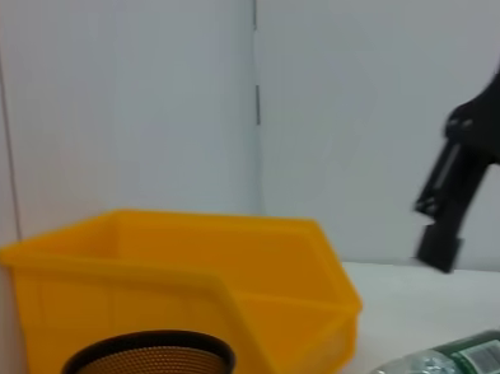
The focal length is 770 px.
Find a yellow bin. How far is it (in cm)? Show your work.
Location: (262, 284)
Endpoints: (21, 318), (355, 336)
Size in the image = √((355 - 21)² + (336 - 318)²) = 334 px
Actual size ≈ 23.5 cm
Depth = focal length · actual size / size in the image = 770 · 23.5 / 334 = 54.2 cm
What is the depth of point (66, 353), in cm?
53.7
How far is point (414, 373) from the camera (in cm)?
45.0
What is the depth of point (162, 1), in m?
0.69
